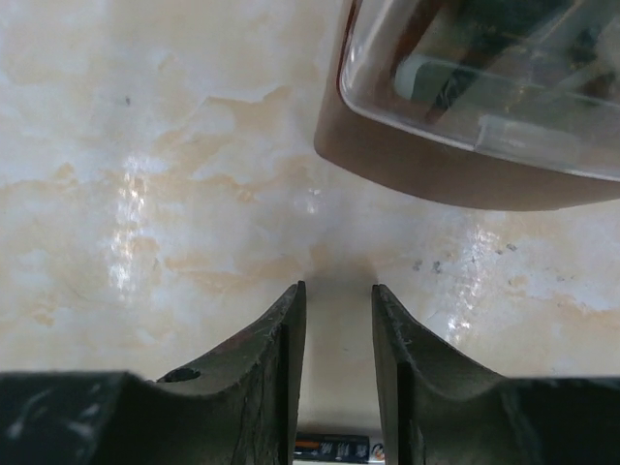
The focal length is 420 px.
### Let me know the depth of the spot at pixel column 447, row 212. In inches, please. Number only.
5.8

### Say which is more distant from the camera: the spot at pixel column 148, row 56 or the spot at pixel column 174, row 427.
spot at pixel column 148, row 56

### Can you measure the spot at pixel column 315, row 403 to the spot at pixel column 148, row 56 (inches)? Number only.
5.4

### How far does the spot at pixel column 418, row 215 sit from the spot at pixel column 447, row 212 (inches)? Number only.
0.4

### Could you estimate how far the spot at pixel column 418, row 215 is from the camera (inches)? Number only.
5.8

